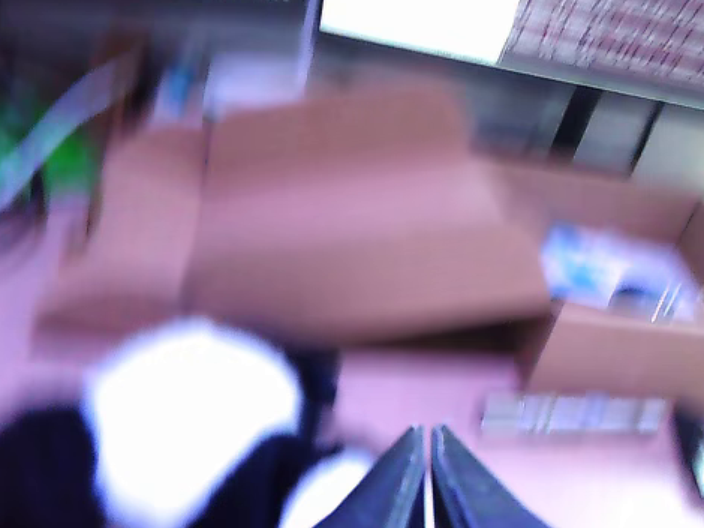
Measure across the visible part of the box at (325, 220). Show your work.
True size ≈ 26.6 cm
Edges: (72, 248), (502, 202)
Size in pixels = √((502 - 72)² + (248 - 202)²) = 432 px
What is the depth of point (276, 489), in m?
0.232
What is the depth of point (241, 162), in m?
0.493
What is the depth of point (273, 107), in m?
0.471
